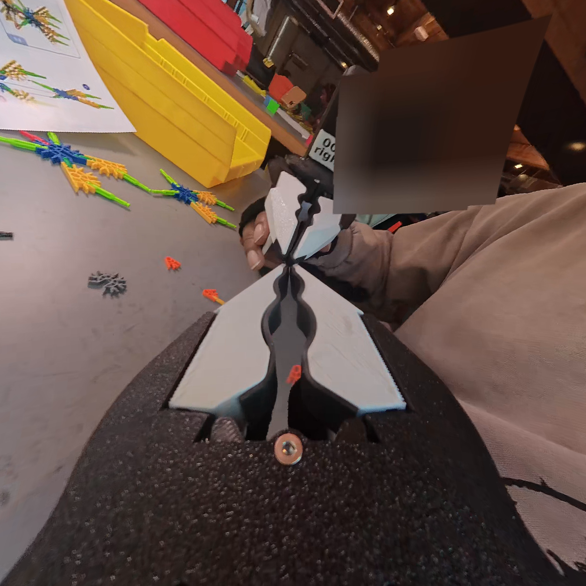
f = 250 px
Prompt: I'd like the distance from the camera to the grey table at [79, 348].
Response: 5.9 inches

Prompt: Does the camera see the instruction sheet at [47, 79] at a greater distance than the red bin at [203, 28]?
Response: No

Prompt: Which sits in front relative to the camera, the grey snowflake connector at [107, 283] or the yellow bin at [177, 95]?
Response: The grey snowflake connector

